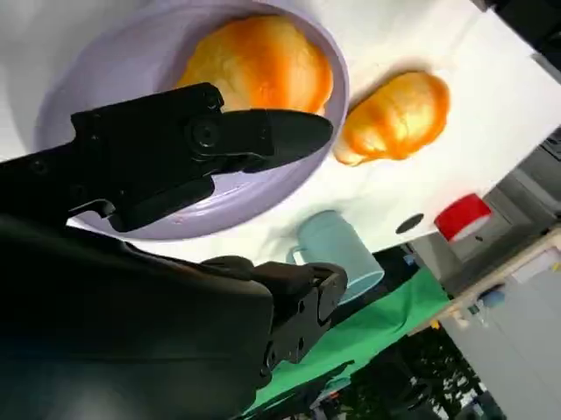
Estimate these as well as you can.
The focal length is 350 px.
Prompt: What's the range from the camera to point x=394, y=339, in meters?
Response: 1.125 m

Prompt: Give a pixel on any bread, and its distance along the optical axis in meters.
Response: x=259, y=62, 0.171 m

